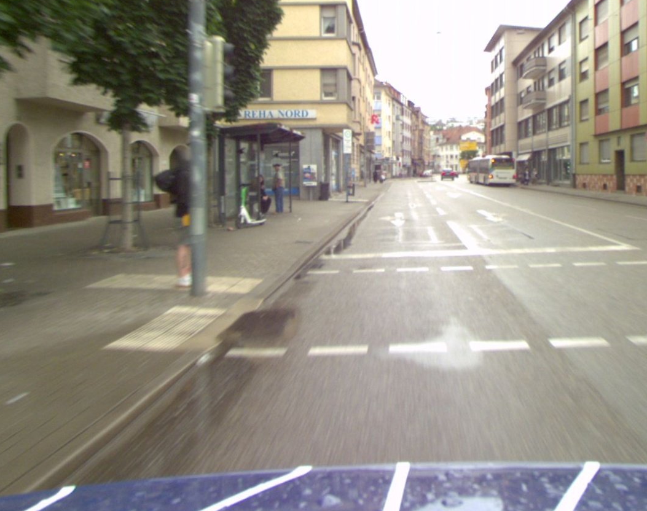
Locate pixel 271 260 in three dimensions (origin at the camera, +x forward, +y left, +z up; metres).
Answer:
(10.41, 0.82, -0.05)

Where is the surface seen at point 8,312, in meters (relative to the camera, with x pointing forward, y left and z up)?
(7.18, 3.50, -0.59)

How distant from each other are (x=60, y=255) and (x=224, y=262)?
3.24 meters

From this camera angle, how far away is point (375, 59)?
62.2m

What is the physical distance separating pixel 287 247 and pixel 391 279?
3674 mm

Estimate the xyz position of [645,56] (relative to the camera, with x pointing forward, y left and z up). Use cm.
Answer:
(2578, -1676, 1018)

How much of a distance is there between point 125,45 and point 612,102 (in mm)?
30122

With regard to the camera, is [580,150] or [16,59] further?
[580,150]

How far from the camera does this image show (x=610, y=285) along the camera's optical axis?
24.0 ft

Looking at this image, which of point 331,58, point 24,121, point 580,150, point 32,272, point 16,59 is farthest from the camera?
point 580,150

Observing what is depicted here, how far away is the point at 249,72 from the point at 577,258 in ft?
30.2

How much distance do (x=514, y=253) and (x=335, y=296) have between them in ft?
14.8

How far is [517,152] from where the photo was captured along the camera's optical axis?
59990 mm

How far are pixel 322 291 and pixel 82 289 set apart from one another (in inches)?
128

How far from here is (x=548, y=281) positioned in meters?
7.90

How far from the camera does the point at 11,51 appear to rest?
22.5ft

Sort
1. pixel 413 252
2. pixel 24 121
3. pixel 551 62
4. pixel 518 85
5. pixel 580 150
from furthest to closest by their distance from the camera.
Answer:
pixel 518 85
pixel 551 62
pixel 580 150
pixel 24 121
pixel 413 252

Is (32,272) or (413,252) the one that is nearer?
(32,272)

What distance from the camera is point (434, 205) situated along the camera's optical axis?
23680mm

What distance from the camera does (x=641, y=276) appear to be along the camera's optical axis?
7.87m

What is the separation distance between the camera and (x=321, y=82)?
89.4 ft

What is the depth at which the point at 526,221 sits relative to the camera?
16055mm

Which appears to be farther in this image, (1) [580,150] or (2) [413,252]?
(1) [580,150]
